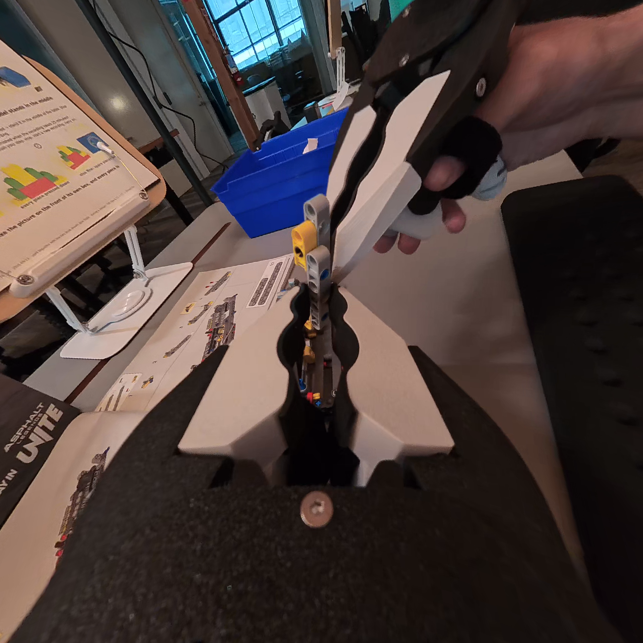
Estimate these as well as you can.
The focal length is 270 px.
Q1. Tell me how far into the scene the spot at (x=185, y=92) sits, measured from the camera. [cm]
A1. Somewhere near 457.0 centimeters.

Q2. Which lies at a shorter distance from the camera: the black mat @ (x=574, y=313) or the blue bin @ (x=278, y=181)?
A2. I'd say the black mat.

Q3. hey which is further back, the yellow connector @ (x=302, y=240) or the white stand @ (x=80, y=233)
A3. It's the white stand.

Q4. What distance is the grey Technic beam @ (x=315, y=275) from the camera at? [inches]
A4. Somewhere near 4.8 inches.

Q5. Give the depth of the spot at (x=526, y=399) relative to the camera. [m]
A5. About 0.176 meters from the camera.

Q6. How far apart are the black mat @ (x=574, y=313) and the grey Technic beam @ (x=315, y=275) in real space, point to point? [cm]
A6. Straight line: 18.3 centimeters.

